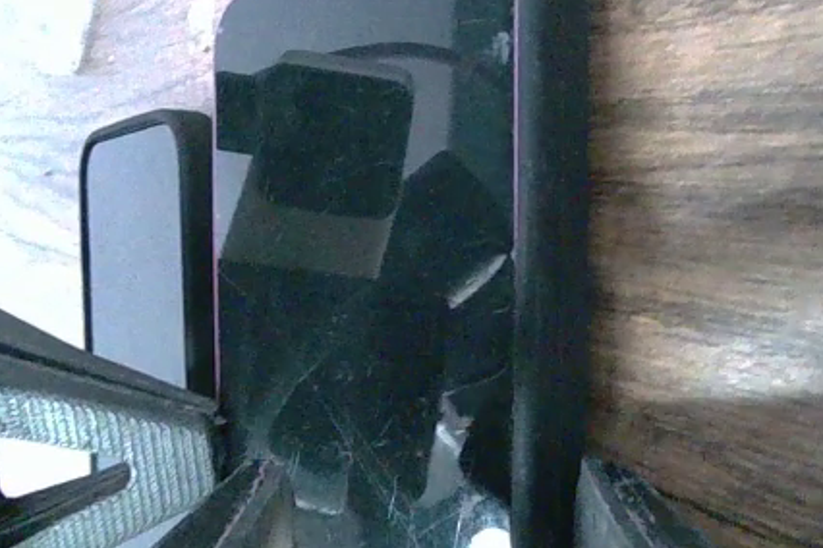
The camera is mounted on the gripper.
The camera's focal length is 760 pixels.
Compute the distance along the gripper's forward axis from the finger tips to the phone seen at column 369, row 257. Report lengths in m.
0.028 m
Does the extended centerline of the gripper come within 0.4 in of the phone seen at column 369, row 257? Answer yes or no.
no
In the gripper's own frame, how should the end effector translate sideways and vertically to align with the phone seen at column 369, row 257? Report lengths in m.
left by 0.010 m and up by 0.021 m
